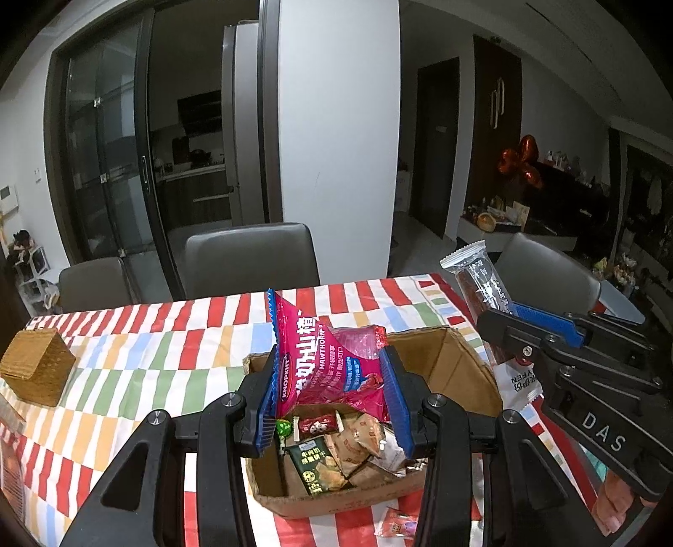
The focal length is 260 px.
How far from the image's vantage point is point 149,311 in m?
0.521

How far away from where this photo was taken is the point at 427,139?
2.656 meters

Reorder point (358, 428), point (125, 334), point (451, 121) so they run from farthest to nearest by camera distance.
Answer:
point (451, 121) → point (125, 334) → point (358, 428)

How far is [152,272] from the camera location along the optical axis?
1407mm

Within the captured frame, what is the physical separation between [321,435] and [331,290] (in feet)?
1.171

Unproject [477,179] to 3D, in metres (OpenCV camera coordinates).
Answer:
(1.387, -1.024, 2.054)

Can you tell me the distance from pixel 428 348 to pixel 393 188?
1.174 m

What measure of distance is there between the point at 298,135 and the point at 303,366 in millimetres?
1213

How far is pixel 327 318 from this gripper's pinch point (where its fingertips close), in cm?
39.6

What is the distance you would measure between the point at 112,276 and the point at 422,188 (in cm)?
330.8

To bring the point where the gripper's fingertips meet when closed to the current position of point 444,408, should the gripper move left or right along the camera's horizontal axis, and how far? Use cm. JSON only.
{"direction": "right", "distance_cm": 3.7}

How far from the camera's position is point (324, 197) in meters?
1.248

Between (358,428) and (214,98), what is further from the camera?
(214,98)

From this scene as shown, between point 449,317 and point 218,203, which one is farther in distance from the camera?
point 218,203

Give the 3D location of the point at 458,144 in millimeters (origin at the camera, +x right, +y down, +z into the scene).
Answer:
(1258, -1429, 2099)

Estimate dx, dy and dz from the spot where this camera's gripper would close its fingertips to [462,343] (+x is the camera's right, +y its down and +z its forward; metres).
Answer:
(0.144, 0.029, 0.128)

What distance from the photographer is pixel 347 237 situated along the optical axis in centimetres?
139.6

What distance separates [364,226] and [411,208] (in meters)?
2.343

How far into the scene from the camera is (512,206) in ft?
6.884

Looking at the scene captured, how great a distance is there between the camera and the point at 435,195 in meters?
2.758

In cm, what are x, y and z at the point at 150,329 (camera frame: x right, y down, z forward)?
(-40.9, 9.7, 46.9)

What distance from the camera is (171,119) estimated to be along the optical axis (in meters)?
2.320

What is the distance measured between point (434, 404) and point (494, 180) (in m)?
2.749

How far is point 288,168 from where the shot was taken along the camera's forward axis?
3.726ft

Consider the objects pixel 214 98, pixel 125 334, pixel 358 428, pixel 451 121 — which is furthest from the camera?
pixel 214 98

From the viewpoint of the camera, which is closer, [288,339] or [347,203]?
[288,339]

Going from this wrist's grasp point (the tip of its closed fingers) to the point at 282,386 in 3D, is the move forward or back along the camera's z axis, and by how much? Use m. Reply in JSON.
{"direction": "back", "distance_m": 0.033}
